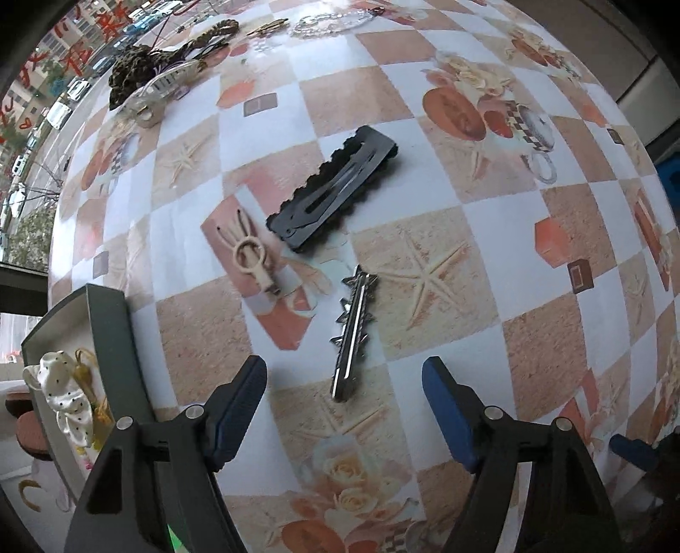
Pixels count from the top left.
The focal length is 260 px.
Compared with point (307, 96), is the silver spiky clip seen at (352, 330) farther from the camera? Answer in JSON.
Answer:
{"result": false}
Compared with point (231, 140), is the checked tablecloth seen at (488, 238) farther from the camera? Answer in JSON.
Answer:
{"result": false}
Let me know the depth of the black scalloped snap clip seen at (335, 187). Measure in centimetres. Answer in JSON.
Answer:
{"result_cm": 12.8}
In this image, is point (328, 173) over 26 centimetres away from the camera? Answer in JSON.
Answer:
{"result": false}
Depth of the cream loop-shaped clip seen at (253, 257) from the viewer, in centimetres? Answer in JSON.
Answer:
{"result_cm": 13.1}
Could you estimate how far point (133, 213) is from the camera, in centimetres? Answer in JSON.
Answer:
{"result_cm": 14.7}
